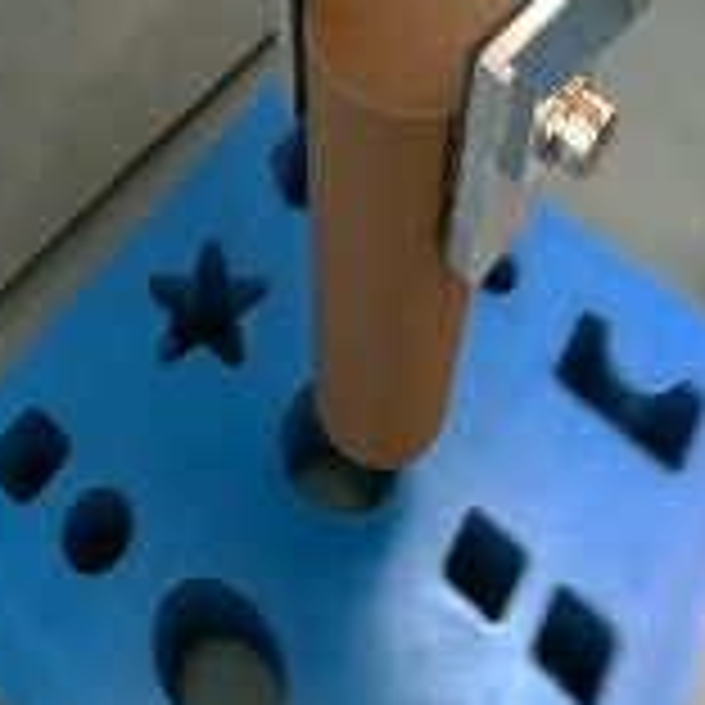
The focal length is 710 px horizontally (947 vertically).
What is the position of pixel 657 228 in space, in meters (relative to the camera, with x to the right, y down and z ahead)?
(0.156, -0.048, 0.358)

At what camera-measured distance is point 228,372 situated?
0.830ft

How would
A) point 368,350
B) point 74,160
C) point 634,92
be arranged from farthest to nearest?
1. point 634,92
2. point 74,160
3. point 368,350

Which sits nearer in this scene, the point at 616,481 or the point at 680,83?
the point at 616,481

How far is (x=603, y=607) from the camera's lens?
226 mm

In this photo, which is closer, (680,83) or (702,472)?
(702,472)

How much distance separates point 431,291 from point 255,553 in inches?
4.11

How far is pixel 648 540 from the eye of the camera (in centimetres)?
23.6

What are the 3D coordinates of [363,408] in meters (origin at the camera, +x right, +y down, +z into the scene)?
(0.003, 0.011, 0.186)

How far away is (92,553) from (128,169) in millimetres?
170

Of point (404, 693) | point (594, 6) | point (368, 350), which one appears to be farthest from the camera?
point (404, 693)

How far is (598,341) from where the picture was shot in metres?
0.277

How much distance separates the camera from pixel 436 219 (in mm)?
140

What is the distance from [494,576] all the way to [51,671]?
145 mm

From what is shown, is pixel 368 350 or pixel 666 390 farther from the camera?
pixel 666 390

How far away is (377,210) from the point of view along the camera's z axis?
0.137 metres

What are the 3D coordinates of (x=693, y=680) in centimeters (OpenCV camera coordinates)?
(10.4, 7.5, 21.8)

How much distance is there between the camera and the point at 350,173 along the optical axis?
13.5cm

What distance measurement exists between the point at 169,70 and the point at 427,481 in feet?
0.742

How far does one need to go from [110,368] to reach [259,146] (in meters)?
0.096

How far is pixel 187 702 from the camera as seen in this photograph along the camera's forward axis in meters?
0.256

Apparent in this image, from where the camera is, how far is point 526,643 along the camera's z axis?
22.0cm
